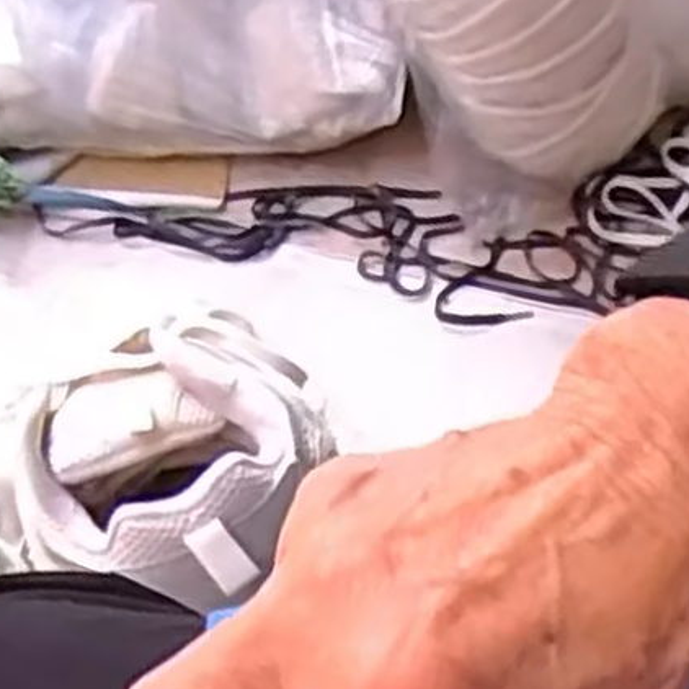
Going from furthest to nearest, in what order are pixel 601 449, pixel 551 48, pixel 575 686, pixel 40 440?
1. pixel 551 48
2. pixel 40 440
3. pixel 601 449
4. pixel 575 686

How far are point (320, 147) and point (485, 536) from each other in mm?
866

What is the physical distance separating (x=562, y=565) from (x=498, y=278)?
2.536 ft

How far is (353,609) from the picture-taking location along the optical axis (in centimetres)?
21.2

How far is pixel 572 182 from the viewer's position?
103.6 centimetres

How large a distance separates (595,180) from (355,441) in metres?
0.332

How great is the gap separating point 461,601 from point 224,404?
12.21 inches

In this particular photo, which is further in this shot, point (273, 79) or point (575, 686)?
point (273, 79)

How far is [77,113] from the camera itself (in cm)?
101.3

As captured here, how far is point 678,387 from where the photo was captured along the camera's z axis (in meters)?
0.241

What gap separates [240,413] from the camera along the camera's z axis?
513 millimetres

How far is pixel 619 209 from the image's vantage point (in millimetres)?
1032

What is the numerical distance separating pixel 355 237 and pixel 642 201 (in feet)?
0.790

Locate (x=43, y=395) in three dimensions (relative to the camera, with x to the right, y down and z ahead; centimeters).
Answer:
(-12.8, 2.2, 52.6)

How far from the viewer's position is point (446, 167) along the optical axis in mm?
1016

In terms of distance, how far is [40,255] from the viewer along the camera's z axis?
98.1cm

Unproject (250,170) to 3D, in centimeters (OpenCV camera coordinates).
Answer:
(-8.1, -15.0, 106.1)

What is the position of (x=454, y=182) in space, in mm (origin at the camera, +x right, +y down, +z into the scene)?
(90, -134, 1023)

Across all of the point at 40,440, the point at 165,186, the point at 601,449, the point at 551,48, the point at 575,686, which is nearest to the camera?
the point at 575,686

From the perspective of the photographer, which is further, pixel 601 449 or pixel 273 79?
pixel 273 79

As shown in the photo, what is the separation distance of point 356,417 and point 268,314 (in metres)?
0.113

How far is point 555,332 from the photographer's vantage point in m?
0.951

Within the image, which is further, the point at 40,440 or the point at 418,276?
the point at 418,276
